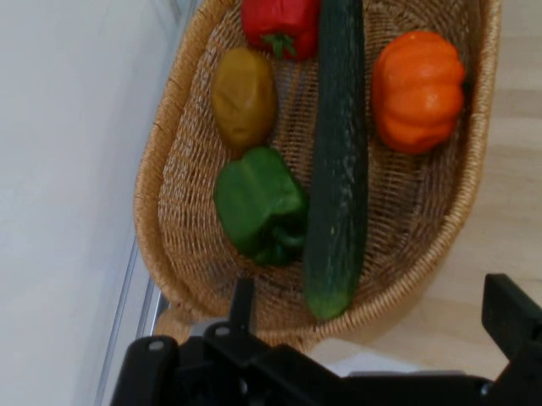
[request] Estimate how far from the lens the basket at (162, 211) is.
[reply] roughly 43 centimeters
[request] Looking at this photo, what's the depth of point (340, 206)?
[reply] roughly 33 centimeters
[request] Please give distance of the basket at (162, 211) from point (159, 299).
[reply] roughly 11 centimeters
